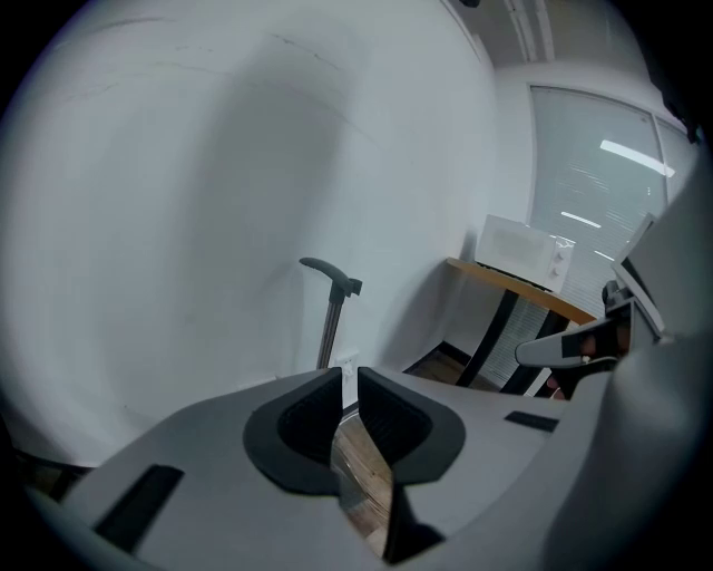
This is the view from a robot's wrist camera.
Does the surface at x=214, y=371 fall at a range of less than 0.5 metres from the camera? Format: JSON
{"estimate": true}

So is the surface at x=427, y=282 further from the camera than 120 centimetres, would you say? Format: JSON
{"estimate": false}

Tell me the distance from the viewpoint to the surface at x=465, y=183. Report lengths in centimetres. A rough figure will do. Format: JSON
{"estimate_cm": 58}

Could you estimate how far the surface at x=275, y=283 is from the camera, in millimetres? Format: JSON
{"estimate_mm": 267}

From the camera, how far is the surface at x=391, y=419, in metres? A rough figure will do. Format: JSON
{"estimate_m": 0.07}

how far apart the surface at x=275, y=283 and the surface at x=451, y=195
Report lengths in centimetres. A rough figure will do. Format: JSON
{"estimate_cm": 65}

